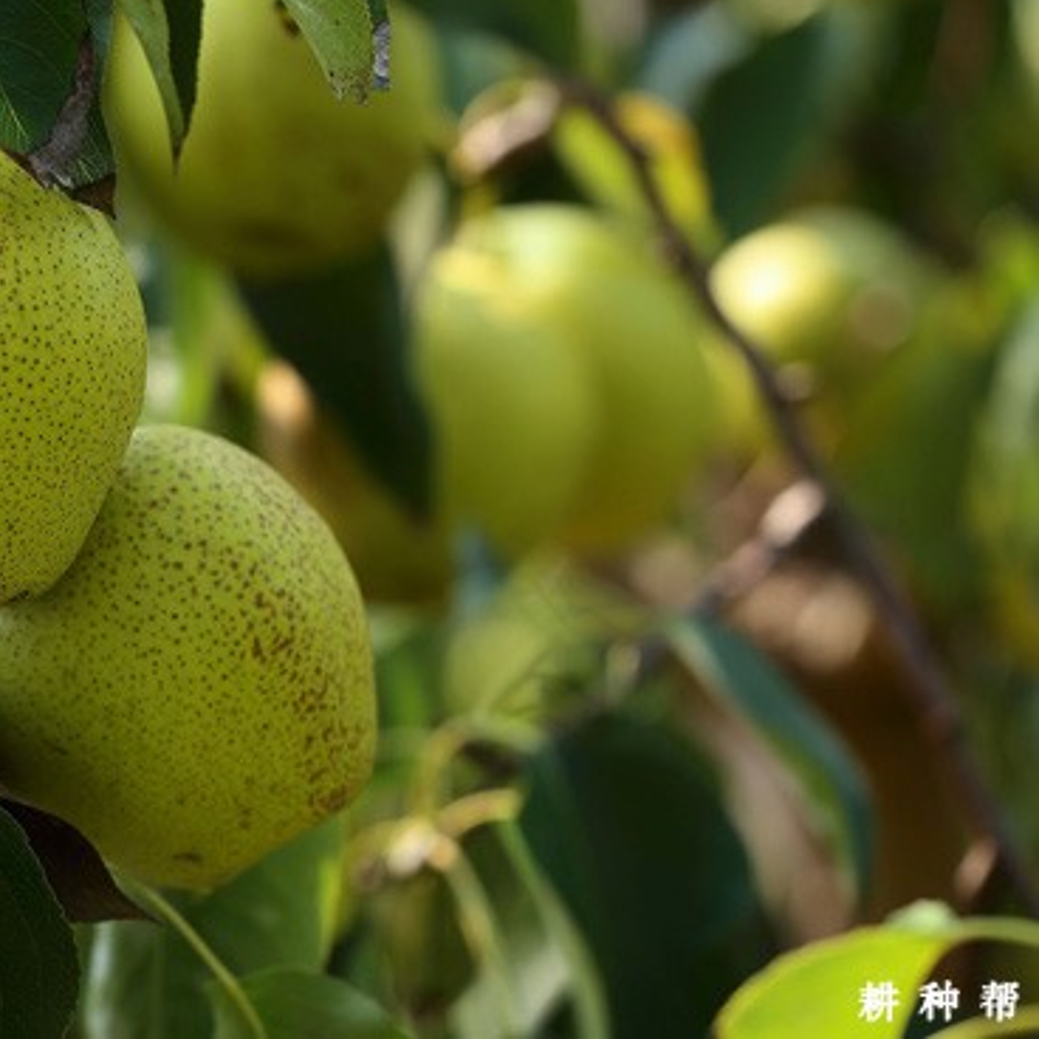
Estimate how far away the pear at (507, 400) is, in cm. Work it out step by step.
Endpoints: (462, 245), (516, 554)
True span ≈ 9.0 cm
Apparent span = √((516 - 462)² + (554 - 245)²) = 314 px
Focal length ≈ 5960 px
Depth = focal length × true span / apparent span = 5960 × 9.0 / 314 = 170.8 cm
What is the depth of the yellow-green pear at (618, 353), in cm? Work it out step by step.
Endpoints: (517, 204), (637, 539)
True span ≈ 11.0 cm
Apparent span = √((637 - 517)² + (539 - 204)²) = 356 px
Depth = focal length × true span / apparent span = 5960 × 11.0 / 356 = 184.2 cm
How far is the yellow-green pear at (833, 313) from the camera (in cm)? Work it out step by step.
Endpoints: (747, 234), (884, 366)
True span ≈ 7.3 cm
Apparent span = √((884 - 747)² + (366 - 234)²) = 190 px
Depth = focal length × true span / apparent span = 5960 × 7.3 / 190 = 229.0 cm
